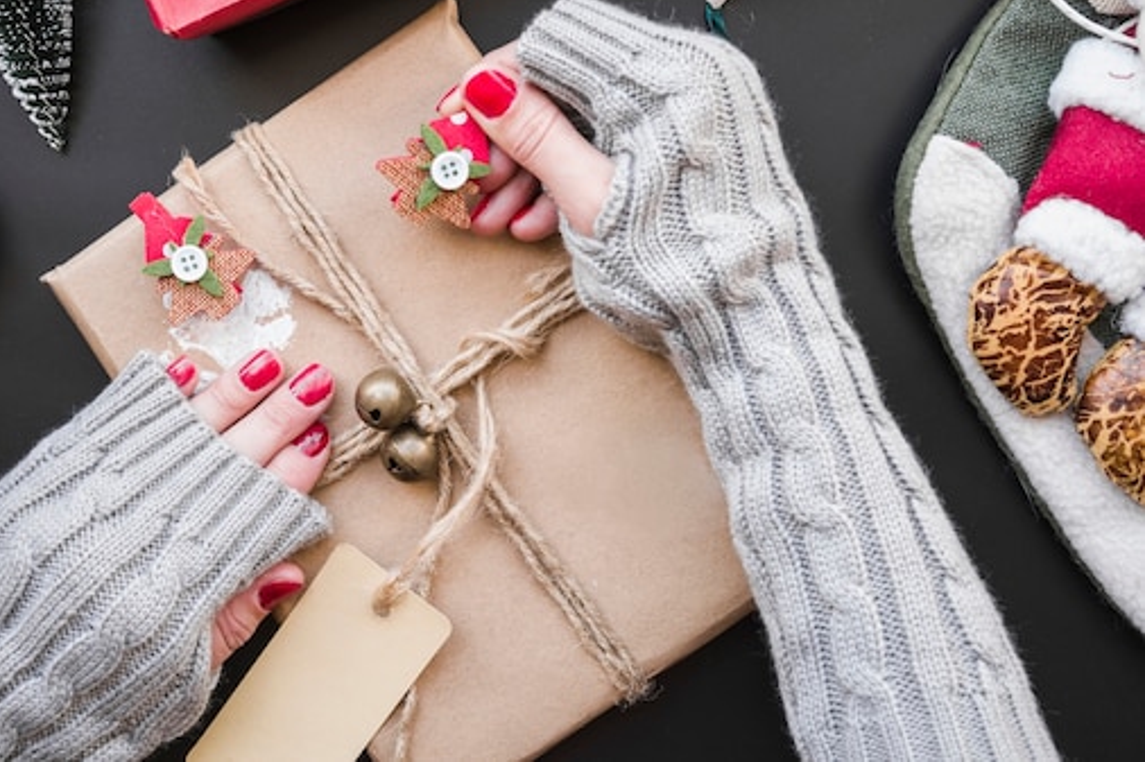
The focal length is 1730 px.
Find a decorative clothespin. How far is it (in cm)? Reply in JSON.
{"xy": [191, 263], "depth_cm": 53.0}
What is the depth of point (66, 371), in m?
0.586
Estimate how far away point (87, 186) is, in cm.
58.6
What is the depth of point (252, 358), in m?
0.532
